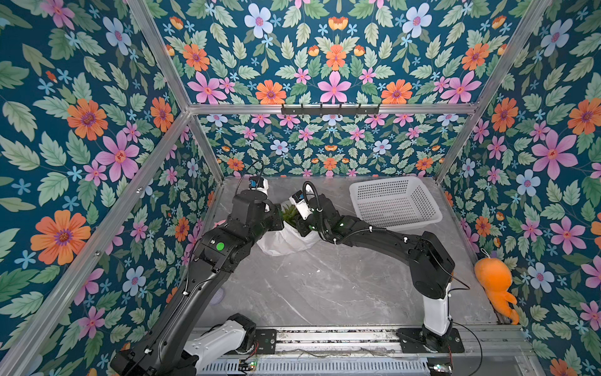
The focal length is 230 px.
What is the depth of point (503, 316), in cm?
84.2
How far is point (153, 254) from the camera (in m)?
0.789
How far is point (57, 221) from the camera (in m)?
0.501
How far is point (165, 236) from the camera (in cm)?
85.6
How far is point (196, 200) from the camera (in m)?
1.062
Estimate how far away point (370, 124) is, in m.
1.029
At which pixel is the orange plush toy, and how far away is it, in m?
(494, 275), 0.822 m
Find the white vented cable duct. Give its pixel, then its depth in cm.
(391, 366), 71.2 cm
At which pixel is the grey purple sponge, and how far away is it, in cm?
(218, 297), 81.6 cm
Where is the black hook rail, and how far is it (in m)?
(360, 110), 0.931 m
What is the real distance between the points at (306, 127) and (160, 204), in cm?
65.2
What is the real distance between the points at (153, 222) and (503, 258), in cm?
127.5
